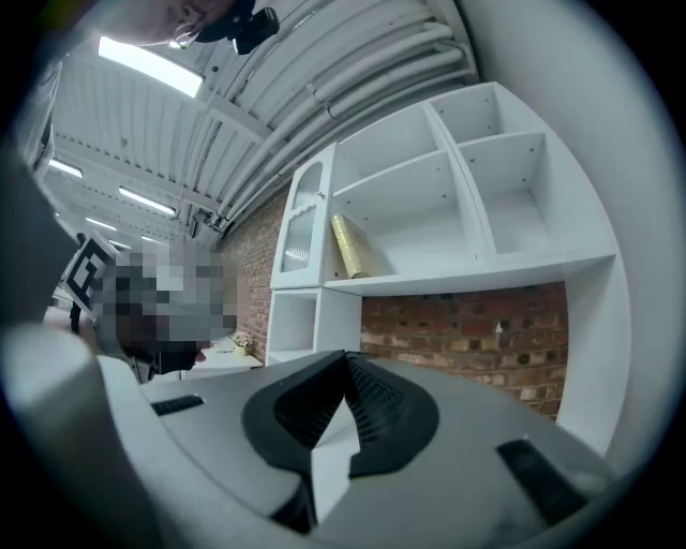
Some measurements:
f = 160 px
What's the distance to the spot at (220, 237) from the camera position?
approx. 122.3 inches
What's the distance to the book at pixel (352, 248) from the camera position?
approx. 17.2 inches
What's the distance to the spot at (285, 197) from the camera position?
approx. 60.6 inches
What's the distance to the spot at (407, 386) from the camera position?
approx. 2.5 inches
